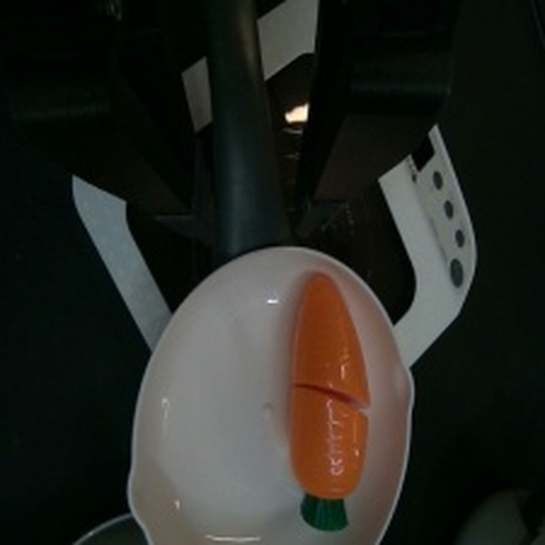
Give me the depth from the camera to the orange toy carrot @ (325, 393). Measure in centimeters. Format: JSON {"result_cm": 14.6}
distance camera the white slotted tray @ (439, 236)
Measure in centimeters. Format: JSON {"result_cm": 22.3}
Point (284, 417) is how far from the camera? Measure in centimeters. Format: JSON {"result_cm": 15.8}
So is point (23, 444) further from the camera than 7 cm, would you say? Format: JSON {"result": true}
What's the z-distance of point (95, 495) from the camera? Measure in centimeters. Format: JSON {"result_cm": 18.4}
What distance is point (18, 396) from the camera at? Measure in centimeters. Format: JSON {"result_cm": 17.0}
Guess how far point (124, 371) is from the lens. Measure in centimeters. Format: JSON {"result_cm": 18.3}
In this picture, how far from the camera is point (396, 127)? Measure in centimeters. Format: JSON {"result_cm": 7.9}
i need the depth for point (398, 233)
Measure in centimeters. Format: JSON {"result_cm": 21.5}
